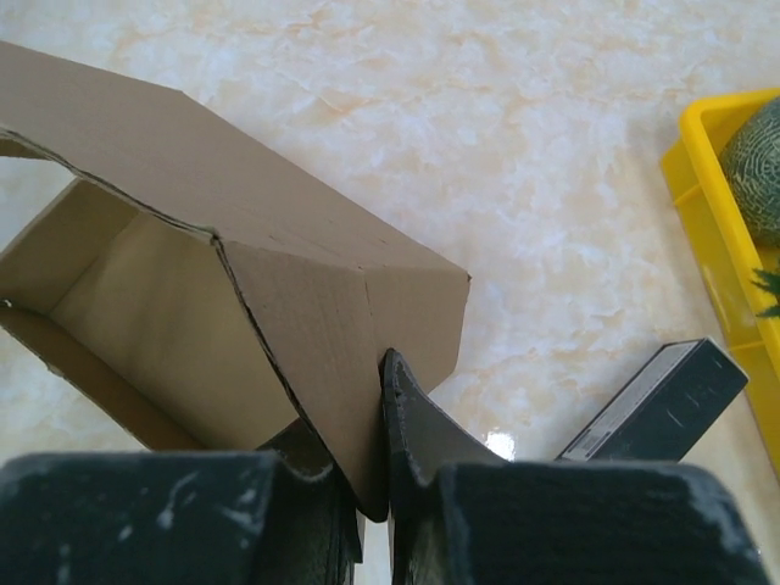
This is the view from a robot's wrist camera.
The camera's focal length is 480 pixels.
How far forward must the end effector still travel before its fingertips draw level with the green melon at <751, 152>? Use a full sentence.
The approach depth from the fingertips to the green melon at <751, 152> is about 8.4 in.
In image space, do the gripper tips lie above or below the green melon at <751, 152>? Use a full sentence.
In the picture, the gripper tips are below the green melon at <751, 152>.
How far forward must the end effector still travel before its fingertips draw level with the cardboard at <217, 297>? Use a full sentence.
The approach depth from the fingertips to the cardboard at <217, 297> is about 5.9 in.
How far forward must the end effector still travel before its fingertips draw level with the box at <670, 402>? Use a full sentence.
The approach depth from the fingertips to the box at <670, 402> is about 2.6 in.
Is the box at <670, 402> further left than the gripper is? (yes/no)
No
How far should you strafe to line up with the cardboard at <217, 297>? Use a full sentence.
To be in line with the cardboard at <217, 297>, the fingertips should slide 4.9 in left.
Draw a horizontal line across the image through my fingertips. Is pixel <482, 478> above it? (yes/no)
No.
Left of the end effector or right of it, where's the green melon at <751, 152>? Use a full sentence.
To bring the tool in line with the green melon at <751, 152>, nudge it right.
